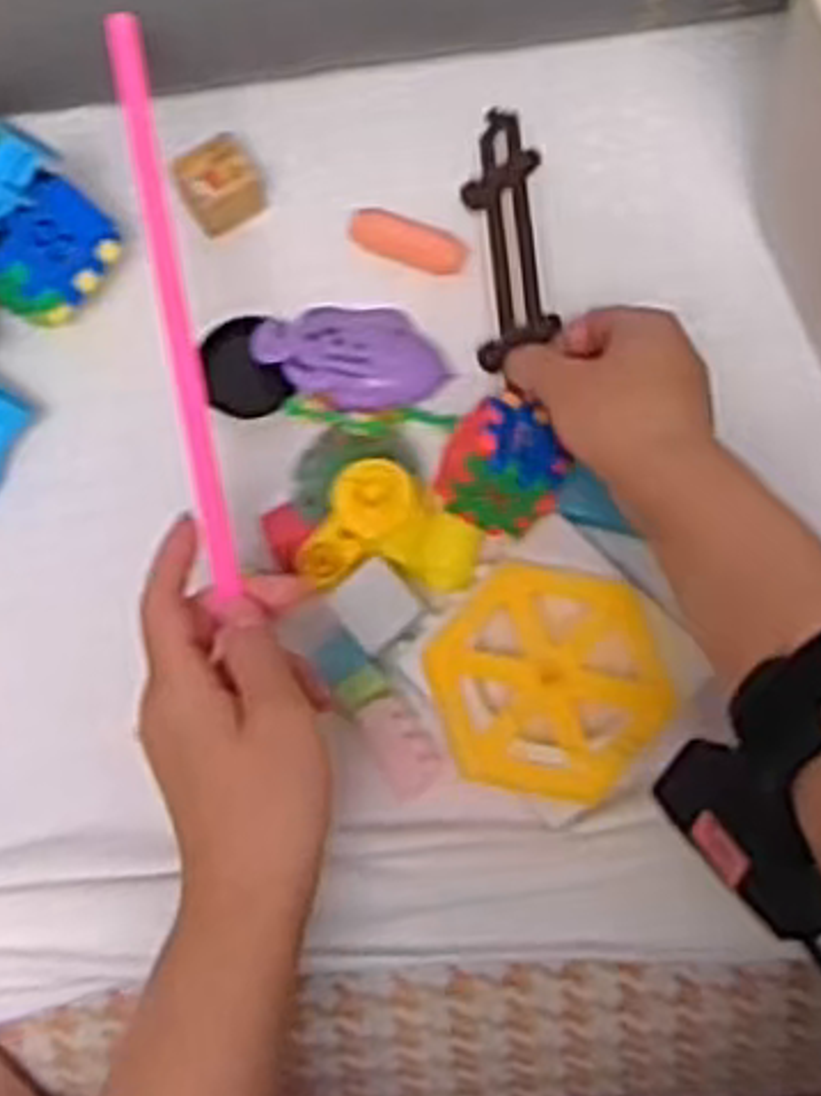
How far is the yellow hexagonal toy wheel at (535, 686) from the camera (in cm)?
61.6
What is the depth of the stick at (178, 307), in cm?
56.8
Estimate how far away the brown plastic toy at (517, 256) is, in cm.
66.2
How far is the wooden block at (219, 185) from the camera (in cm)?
68.7
